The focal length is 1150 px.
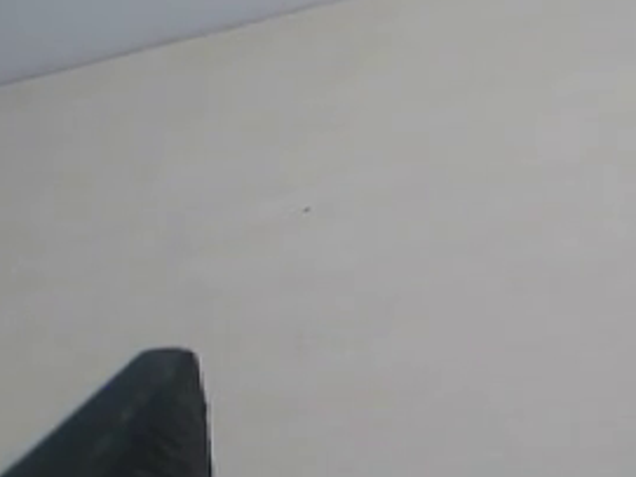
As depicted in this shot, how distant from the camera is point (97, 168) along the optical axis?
595 millimetres

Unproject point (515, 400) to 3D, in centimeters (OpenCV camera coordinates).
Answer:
(6.4, 5.2, 37.9)

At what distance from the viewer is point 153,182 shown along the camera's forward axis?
1.858 feet

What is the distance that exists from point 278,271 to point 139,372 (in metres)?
0.360

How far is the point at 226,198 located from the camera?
534 mm

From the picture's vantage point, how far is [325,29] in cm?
63.8

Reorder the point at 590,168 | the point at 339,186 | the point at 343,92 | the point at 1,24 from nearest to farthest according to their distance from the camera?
the point at 590,168 → the point at 339,186 → the point at 343,92 → the point at 1,24

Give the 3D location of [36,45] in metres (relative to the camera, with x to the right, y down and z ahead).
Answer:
(-0.167, -0.116, 0.711)

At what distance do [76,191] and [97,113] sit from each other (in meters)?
0.076

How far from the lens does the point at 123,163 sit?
23.26 inches

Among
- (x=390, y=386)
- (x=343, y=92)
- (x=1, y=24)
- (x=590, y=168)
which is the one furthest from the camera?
(x=1, y=24)

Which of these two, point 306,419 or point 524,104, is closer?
point 306,419

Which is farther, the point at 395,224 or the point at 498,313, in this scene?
the point at 395,224

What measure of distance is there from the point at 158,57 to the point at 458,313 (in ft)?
1.068

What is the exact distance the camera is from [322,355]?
428mm

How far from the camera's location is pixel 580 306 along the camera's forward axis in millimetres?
401

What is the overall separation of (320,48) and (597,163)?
0.210 metres

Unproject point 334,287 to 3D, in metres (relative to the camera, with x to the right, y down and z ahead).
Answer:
(0.007, 0.019, 0.455)

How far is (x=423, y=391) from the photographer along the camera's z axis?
0.396 meters

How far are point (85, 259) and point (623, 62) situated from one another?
256mm

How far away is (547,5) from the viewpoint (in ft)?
1.894

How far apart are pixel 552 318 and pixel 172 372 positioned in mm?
304

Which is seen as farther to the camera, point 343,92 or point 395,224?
point 343,92
